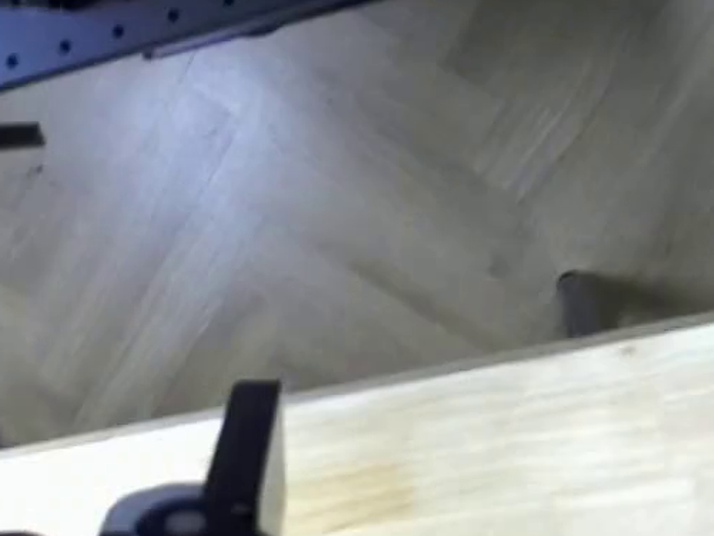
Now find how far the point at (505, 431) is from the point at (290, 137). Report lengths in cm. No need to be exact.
roughly 80 cm

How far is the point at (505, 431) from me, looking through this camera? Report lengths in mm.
It's 635 mm away.

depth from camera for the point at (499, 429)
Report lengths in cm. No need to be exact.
Its depth is about 64 cm.

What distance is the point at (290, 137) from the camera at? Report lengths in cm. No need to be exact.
It's about 137 cm away.

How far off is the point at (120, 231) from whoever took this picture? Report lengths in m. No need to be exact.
The point at (120, 231) sits about 1.42 m away.

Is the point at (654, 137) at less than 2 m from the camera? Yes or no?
Yes.

